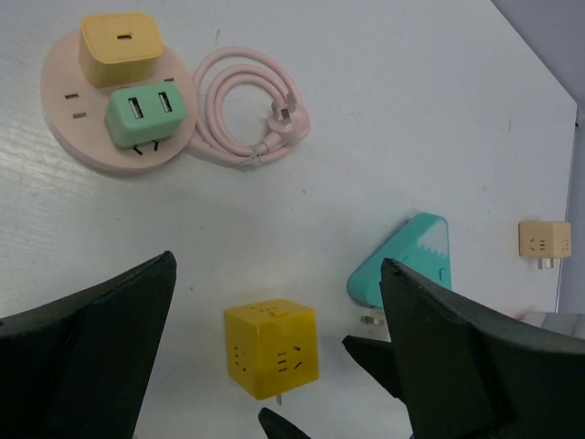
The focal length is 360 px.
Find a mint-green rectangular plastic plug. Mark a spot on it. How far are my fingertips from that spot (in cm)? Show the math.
Where the fingertips would meet: pixel (276, 264), depth: about 14.9 cm
Mint-green rectangular plastic plug: pixel (146, 114), depth: about 21.0 cm
Ahead = object depth - fingertip depth = 21.0 - 14.9 = 6.1 cm
Right of the fingertips: about -7.9 cm
Down from the fingertips: about -8.1 cm
Total distance = sqrt(ahead^2 + right^2 + down^2) = sqrt(6.1^2 + (-7.9)^2 + (-8.1)^2) = 12.9 cm
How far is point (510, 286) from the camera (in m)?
0.575
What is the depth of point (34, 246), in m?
0.240
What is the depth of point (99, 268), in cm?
26.1
